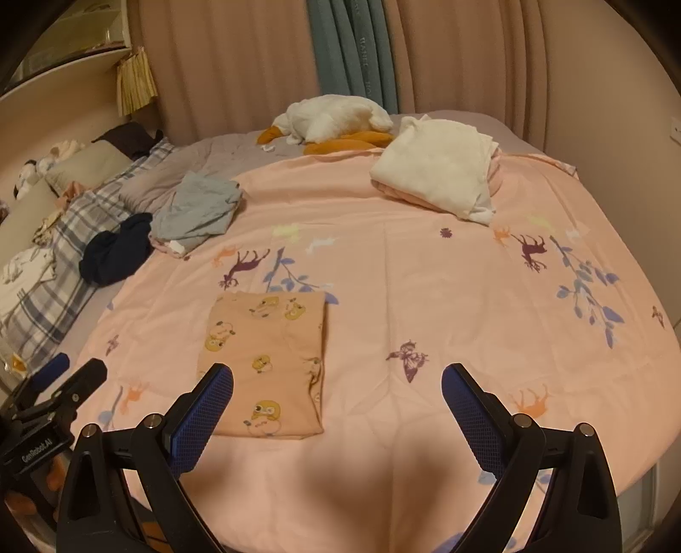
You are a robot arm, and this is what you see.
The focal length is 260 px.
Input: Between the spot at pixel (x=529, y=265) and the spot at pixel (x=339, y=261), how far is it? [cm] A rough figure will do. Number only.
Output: 36
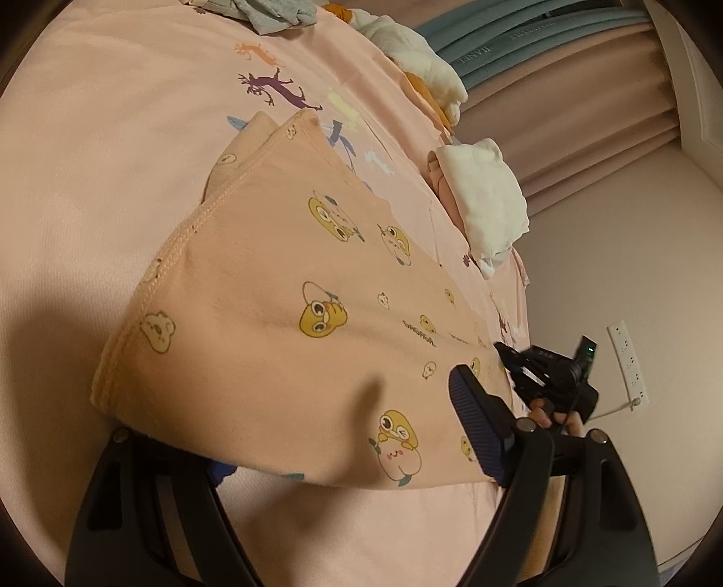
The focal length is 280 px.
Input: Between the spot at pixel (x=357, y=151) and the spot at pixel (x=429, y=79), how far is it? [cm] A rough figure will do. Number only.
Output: 49
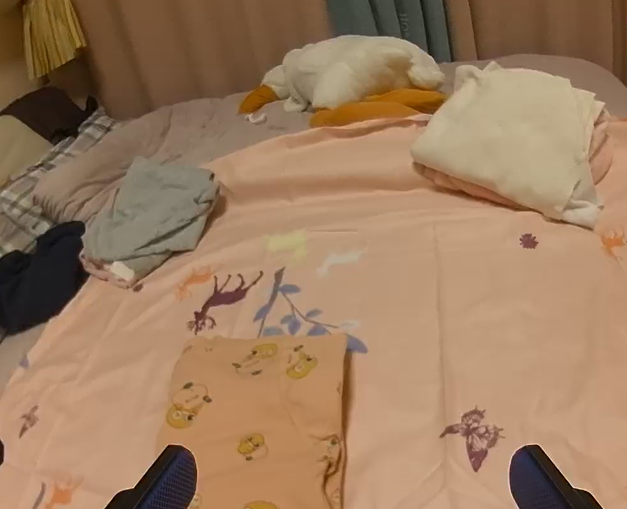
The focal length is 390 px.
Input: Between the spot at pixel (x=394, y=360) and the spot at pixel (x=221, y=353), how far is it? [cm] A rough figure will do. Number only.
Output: 18
